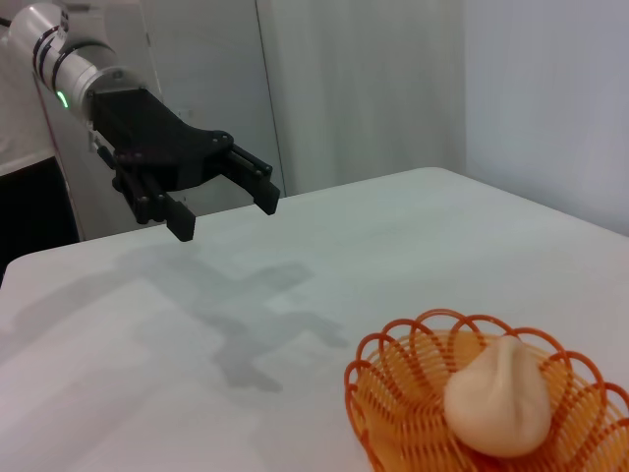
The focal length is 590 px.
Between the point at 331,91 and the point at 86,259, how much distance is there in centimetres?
91.5

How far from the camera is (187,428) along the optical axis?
38.8cm

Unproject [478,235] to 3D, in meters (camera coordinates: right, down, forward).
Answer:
(0.167, -0.002, 0.634)

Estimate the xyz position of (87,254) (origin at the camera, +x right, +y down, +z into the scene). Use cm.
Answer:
(-26.8, 1.9, 68.8)

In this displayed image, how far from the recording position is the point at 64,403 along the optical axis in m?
0.425

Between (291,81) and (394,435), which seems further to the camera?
(291,81)

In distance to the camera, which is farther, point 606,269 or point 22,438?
point 606,269

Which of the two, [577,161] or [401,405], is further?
[577,161]

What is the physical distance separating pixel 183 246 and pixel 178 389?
279 mm

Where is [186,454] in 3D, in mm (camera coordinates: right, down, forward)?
(-82, 132, 365)

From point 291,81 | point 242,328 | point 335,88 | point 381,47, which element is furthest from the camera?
point 291,81

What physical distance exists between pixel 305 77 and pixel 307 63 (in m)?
0.046

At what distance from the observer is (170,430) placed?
0.388 meters

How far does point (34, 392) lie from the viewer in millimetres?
442

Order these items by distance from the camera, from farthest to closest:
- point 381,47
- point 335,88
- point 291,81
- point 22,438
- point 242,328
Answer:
point 291,81 > point 335,88 > point 381,47 > point 242,328 > point 22,438

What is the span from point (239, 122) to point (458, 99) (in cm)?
102.7

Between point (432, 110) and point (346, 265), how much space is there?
1.864 feet

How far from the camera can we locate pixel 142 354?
0.477 meters

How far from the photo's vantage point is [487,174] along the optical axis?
81.2 centimetres

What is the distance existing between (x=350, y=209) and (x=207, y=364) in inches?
13.51

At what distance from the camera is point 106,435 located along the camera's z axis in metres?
0.390

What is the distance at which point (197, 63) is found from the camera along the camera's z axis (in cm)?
180.0

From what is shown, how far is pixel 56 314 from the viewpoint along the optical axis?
1.817 feet
